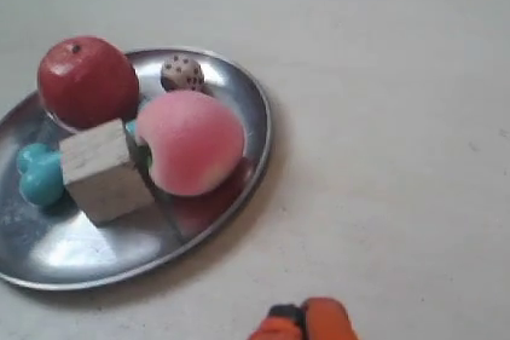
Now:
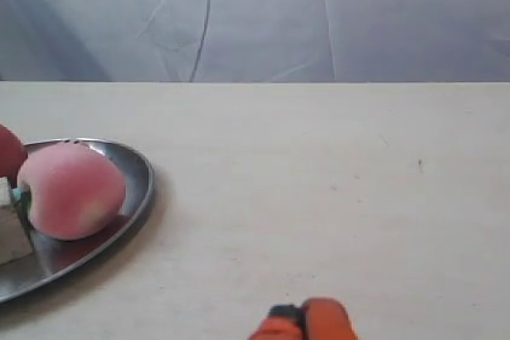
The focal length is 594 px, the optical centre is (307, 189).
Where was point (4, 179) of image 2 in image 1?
[119, 122]
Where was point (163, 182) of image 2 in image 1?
[282, 118]
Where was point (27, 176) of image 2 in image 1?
[144, 133]
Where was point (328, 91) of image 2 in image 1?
out of view
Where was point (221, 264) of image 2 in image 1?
[349, 246]
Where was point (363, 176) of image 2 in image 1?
out of view
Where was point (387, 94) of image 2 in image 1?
out of view
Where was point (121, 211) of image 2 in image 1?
[240, 160]
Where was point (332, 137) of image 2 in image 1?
[476, 66]
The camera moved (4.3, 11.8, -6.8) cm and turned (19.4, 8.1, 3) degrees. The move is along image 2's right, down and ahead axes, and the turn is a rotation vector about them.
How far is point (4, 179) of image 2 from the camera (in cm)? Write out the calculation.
Match in image 1: (119, 122)
Lens distortion: small
With the camera's turn undone = (119, 122) rotated by (-19.4, -8.1, -3) degrees = (17, 341)
Disparity in y = 341 − 179 = 162 px
Pixels from centre = 341 − 189 = 152 px
Depth = (focal length × move down − pixels from centre × move ahead) / disparity = (594 × 11.8 − 152 × (-6.8)) / 162 = (7009.2 − (-1033.6)) / 162 = 8042.8 / 162 = 49.6 cm
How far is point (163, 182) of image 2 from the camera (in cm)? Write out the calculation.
Match in image 1: (282, 118)
Lens distortion: small
With the camera's turn undone = (282, 118) rotated by (-19.4, -8.1, -3) degrees = (196, 326)
Disparity in y = 326 − 182 = 144 px
Pixels from centre = 326 − 189 = 137 px
Depth = (focal length × move down − pixels from centre × move ahead) / disparity = (594 × 11.8 − 137 × (-6.8)) / 144 = (7009.2 − (-931.6)) / 144 = 7940.8 / 144 = 55.1 cm
